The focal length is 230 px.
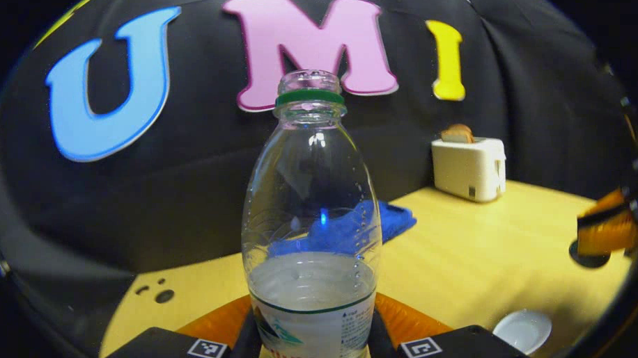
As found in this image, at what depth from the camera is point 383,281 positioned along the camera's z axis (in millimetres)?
318

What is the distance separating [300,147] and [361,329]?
0.293 ft

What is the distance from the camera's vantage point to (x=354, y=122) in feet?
1.52

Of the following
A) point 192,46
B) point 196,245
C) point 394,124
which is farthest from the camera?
point 394,124

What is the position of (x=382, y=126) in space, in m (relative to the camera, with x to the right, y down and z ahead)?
(0.150, -0.142, 0.495)

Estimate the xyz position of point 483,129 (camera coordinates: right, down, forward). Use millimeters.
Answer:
(513, -182, 542)

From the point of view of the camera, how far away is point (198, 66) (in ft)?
1.01

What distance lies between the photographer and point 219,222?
0.42 m

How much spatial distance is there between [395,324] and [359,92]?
46.2cm

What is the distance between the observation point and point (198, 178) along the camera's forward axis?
0.37 m

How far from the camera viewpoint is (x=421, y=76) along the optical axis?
1.578ft

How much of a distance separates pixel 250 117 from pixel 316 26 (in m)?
0.26

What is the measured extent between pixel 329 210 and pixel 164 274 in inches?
22.09

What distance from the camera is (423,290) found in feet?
0.89

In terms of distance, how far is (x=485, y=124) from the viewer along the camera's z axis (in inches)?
20.99

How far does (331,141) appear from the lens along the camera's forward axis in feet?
0.27

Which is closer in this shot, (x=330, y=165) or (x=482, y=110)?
(x=330, y=165)

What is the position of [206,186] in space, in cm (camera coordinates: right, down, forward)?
(-21.3, 1.5, 38.4)

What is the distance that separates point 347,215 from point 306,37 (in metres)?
0.44

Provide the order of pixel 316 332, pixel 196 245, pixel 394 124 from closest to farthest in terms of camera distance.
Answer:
1. pixel 316 332
2. pixel 196 245
3. pixel 394 124

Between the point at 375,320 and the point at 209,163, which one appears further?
the point at 209,163

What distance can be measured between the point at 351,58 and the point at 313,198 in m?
0.45
